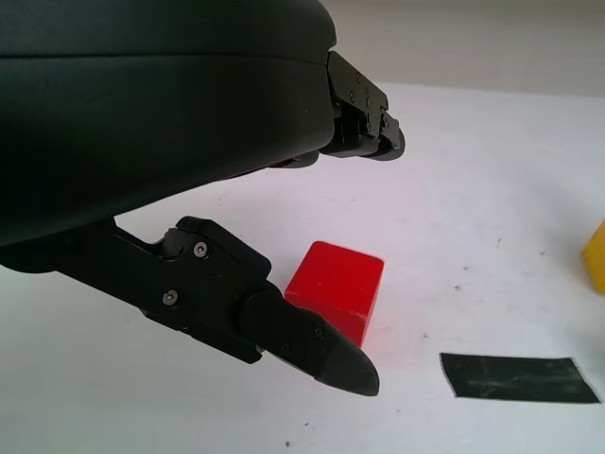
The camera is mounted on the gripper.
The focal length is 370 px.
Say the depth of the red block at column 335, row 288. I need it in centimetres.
It's 20.5 cm away.
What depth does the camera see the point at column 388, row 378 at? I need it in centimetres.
21.9 cm from the camera.
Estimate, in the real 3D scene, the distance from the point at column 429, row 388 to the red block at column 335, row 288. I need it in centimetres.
8.3 cm or so.
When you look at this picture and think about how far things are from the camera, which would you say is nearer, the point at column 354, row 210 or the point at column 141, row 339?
the point at column 141, row 339
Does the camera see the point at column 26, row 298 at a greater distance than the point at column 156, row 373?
Yes
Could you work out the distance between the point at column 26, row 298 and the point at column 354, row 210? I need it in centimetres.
About 25.1 cm, straight-line.
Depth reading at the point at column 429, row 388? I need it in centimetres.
It's 21.6 cm away.
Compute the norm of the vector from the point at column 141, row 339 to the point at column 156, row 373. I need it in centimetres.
~2.6 cm
